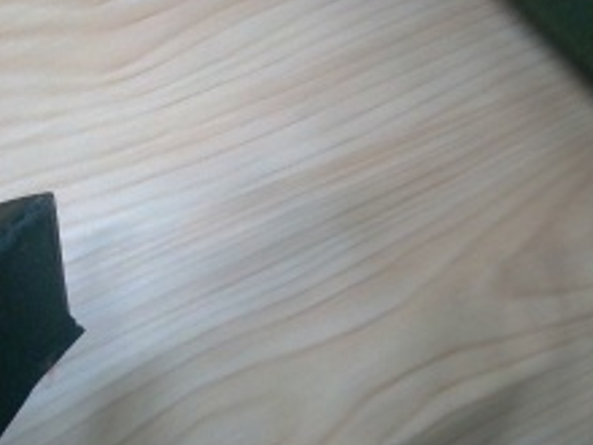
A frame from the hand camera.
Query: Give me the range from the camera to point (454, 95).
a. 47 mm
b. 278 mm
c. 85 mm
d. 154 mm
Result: d
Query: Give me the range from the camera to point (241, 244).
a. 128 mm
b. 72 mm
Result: a
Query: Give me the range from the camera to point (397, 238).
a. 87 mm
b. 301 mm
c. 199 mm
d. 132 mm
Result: d
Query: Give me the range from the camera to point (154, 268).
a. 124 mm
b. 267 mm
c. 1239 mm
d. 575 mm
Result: a
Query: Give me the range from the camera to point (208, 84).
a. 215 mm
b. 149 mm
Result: b
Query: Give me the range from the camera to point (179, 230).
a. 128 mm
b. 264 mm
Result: a
